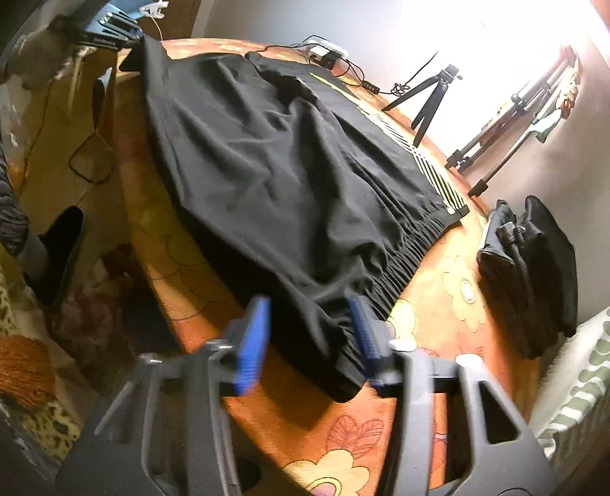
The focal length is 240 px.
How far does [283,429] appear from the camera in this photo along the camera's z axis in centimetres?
10.0

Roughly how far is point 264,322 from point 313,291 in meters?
0.057

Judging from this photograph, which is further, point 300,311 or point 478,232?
point 478,232

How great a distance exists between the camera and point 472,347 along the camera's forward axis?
194mm

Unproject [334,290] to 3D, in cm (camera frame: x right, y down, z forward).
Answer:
(1.8, 3.2, 14.8)

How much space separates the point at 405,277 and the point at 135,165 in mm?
239

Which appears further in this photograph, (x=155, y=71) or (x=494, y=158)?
(x=494, y=158)

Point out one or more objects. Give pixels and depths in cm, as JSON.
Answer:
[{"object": "pants", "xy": [286, 183], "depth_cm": 18.8}]

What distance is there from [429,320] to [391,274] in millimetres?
65

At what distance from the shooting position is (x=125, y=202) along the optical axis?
0.415 ft

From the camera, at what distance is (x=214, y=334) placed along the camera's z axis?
115 millimetres

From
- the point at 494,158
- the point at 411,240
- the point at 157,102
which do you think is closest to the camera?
the point at 157,102

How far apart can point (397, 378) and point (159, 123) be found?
0.198 m

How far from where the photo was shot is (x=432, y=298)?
0.202 meters

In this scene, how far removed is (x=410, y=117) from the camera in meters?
0.534

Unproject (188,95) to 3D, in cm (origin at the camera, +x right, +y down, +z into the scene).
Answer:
(-13.8, -17.1, 21.1)

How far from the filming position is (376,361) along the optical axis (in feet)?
0.224

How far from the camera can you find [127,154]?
0.144 metres
